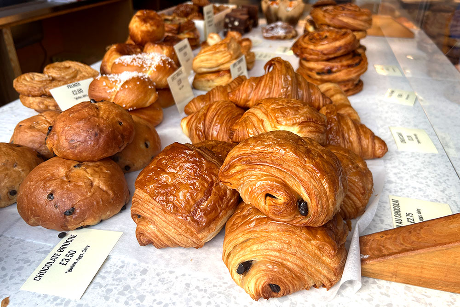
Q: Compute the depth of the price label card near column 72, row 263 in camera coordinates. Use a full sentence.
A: The price label card near column 72, row 263 appears at a camera distance of 15.9 inches.
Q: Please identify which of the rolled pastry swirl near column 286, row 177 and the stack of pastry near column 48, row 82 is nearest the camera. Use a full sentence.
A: In the comparison between the rolled pastry swirl near column 286, row 177 and the stack of pastry near column 48, row 82, the closer to the camera is the rolled pastry swirl.
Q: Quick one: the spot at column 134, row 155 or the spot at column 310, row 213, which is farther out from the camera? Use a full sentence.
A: Between the spot at column 310, row 213 and the spot at column 134, row 155, the more distant from the lens is the spot at column 134, row 155.
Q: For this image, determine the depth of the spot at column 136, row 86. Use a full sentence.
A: In this image, the depth of the spot at column 136, row 86 is roughly 22.7 inches.
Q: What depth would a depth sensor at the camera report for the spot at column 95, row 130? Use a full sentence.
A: The distance between the lens and the spot at column 95, row 130 is 17.2 inches.
